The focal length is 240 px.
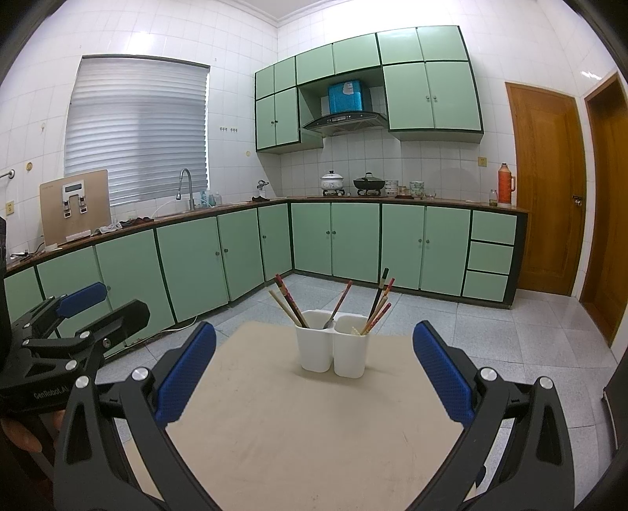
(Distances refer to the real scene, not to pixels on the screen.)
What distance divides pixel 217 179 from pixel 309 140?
1023mm

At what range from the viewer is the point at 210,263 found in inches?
64.05

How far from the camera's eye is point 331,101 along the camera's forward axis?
2.013 metres

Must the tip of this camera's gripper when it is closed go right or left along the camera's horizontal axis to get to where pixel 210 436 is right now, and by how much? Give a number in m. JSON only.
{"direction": "left", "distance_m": 0.185}

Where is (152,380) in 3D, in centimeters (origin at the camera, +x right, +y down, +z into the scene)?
(-6.2, 4.7, 6.7)

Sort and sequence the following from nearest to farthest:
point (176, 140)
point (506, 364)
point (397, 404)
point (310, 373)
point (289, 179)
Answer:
point (397, 404) < point (310, 373) < point (506, 364) < point (176, 140) < point (289, 179)

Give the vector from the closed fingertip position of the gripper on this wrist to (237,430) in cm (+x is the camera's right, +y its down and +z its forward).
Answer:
(-13.8, 26.8, 19.8)

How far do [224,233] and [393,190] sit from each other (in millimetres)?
1381

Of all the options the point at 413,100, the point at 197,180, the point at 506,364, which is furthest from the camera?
the point at 197,180

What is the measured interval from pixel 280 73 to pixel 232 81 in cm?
53.6

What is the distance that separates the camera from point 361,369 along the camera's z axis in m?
0.456

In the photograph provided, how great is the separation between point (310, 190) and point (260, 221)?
962 mm

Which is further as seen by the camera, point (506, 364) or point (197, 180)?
point (197, 180)

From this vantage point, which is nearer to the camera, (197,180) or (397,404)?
(397,404)

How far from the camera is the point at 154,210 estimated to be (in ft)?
5.439

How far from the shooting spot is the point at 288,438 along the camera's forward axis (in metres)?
0.318

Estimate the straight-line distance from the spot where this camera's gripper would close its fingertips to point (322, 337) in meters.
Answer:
0.339

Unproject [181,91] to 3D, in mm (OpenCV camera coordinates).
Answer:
(-1265, -1559, 1599)

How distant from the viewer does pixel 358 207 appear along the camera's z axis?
194.7 centimetres

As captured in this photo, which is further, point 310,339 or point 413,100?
point 413,100

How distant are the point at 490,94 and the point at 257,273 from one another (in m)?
2.783

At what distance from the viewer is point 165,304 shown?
1.368m

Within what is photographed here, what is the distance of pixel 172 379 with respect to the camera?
73mm

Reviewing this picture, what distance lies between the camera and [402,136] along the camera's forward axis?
6.069ft

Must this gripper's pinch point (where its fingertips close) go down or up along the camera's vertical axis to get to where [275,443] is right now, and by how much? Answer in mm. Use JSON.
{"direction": "down", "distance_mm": 271}

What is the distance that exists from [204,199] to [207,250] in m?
0.735

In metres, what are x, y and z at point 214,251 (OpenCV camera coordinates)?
(-0.730, -0.039, 1.645)
